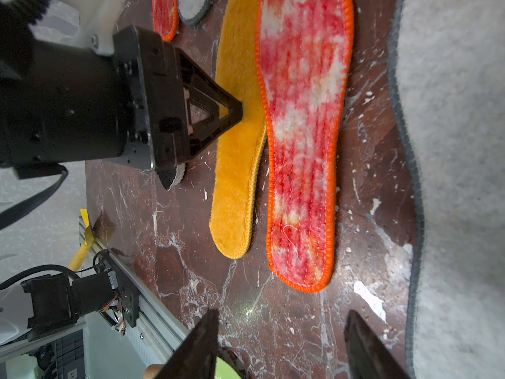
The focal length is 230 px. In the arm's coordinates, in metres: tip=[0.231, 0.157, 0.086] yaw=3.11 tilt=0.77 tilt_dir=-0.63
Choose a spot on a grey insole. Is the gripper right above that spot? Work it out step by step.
Grey insole: pixel (488, 161)
Where the gripper would land: (351, 263)
Gap right in the image ~ 0.066 m
Gap up in the image ~ 0.062 m
Image right, in the arm's axes = (cos(yaw), sin(yaw)) = (cos(3.11), sin(3.11)) = (-1.000, 0.032)
Image up, in the arm's axes = (-sin(yaw), cos(yaw)) = (-0.032, -1.000)
Move = gap right * image right + gap up * image up = 0.066 * (-1.000, 0.032) + 0.062 * (-0.032, -1.000) = (-0.068, -0.060) m
Target = tip + move = (0.231, 0.157) + (-0.068, -0.060) = (0.163, 0.097) m
Distance to move = sqrt((-0.068)**2 + (-0.060)**2) = 0.091 m
Lined up (within 0.02 m)? 0.091 >= 0.02, so no
